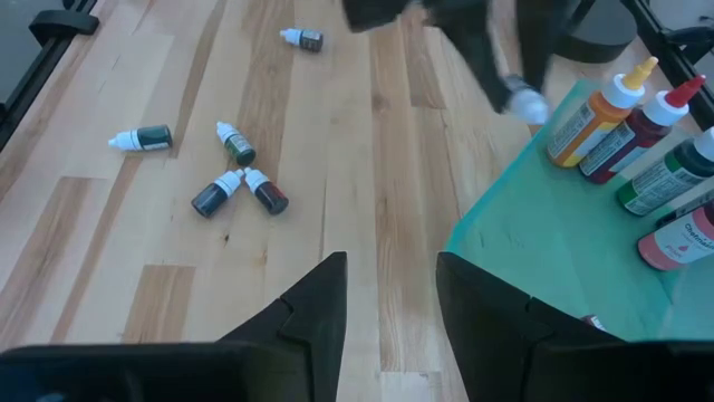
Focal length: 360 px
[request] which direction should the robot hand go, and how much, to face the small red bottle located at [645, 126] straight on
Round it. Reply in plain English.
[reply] Relative to where the gripper currently aims, the small red bottle located at [645, 126] lies 23 cm right and 1 cm up.
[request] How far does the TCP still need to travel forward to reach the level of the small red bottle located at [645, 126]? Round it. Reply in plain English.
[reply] Looking down the gripper's axis, the fingertips are behind the small red bottle located at [645, 126] by 21 cm.
